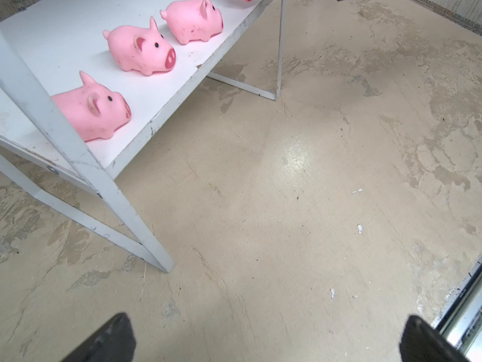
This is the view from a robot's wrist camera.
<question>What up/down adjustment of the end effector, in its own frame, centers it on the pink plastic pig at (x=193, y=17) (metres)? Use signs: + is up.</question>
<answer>0.098</answer>
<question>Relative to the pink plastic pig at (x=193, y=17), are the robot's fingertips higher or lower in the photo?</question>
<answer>lower</answer>
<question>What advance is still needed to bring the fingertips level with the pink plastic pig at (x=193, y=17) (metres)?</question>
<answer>0.189</answer>
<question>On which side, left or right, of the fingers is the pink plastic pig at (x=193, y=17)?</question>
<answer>left</answer>
